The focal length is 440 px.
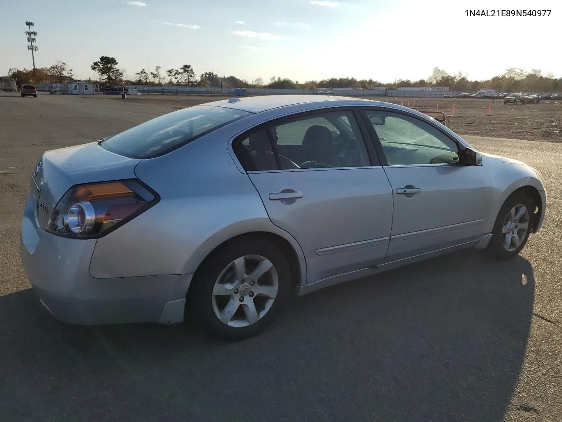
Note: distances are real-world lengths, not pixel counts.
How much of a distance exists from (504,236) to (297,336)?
2617 mm

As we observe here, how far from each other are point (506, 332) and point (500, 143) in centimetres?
1384

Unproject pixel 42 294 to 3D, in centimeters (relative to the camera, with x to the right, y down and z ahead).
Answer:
(-141, 49, 260)

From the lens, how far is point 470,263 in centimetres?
453

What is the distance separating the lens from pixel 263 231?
2859mm

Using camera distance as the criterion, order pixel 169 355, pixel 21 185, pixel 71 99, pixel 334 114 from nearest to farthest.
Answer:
pixel 169 355, pixel 334 114, pixel 21 185, pixel 71 99

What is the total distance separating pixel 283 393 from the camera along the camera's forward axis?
251 cm

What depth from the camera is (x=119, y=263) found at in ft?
8.04

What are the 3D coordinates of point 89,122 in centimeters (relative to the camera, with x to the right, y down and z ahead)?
(-873, -404, 2005)

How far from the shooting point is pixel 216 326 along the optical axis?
285cm

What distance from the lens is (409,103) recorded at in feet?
181

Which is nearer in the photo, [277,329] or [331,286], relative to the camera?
[277,329]

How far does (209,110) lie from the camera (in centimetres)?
360

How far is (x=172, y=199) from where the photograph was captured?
254 centimetres

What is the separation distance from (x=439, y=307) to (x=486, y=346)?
0.58 metres

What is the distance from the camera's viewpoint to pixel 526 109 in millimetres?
46281

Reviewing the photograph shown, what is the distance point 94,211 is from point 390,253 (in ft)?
7.55

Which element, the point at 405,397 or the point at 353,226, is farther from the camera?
the point at 353,226

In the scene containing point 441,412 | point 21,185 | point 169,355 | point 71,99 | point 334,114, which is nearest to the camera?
point 441,412

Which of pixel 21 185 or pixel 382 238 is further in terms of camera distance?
pixel 21 185

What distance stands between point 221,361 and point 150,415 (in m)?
0.59

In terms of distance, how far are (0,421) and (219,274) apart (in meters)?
1.33

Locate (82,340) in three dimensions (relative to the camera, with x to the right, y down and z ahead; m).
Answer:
(-1.33, 0.86, 2.94)
